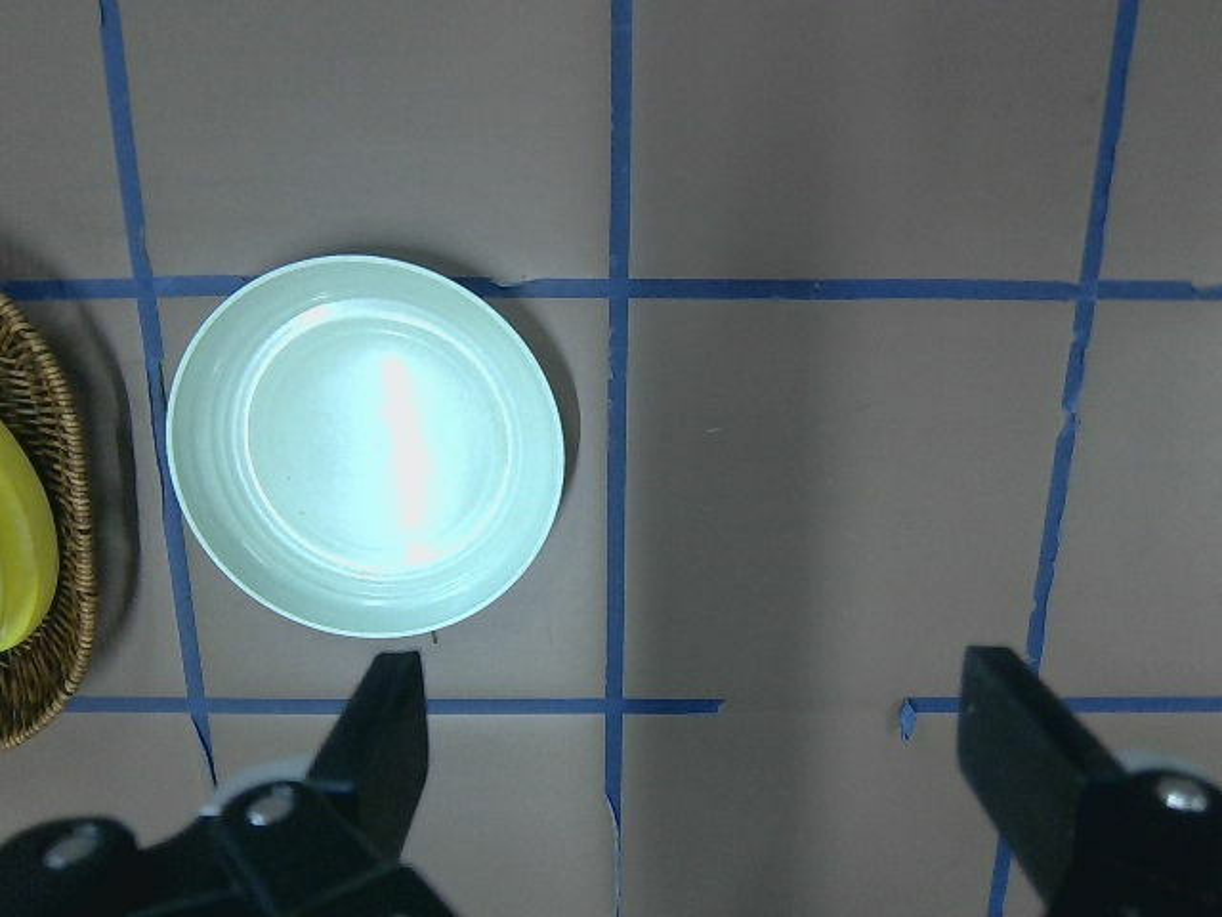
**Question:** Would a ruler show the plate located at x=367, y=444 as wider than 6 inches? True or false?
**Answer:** true

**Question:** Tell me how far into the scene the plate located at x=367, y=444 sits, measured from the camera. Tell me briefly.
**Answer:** 18.4 inches, roughly.

